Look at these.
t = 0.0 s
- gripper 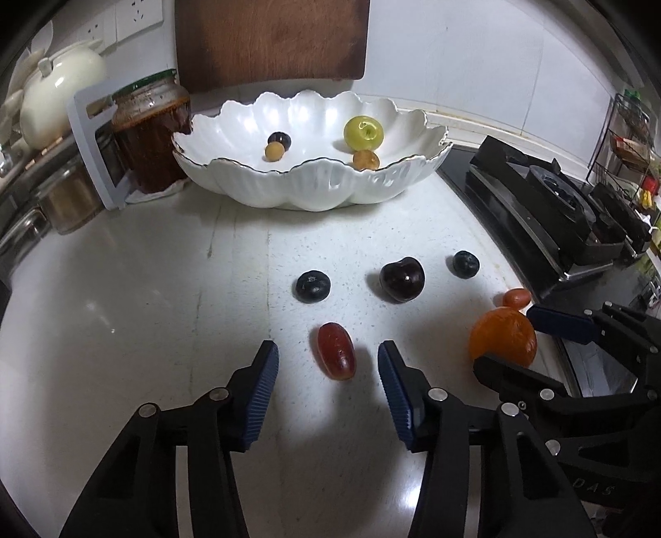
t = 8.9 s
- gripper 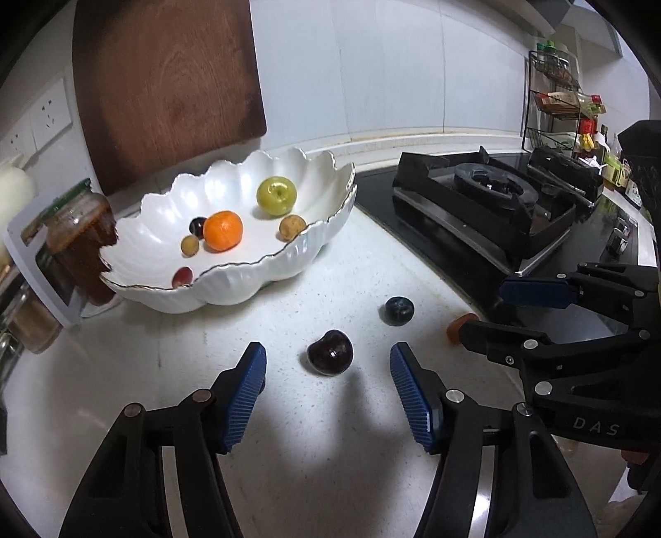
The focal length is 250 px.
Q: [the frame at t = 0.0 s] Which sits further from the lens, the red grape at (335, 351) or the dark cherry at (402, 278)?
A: Probably the dark cherry.
